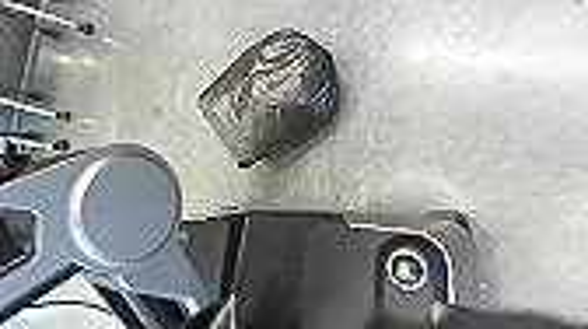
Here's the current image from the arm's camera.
Edge to edge, the trash bag at pixel (267, 103) spans 0.327 m.
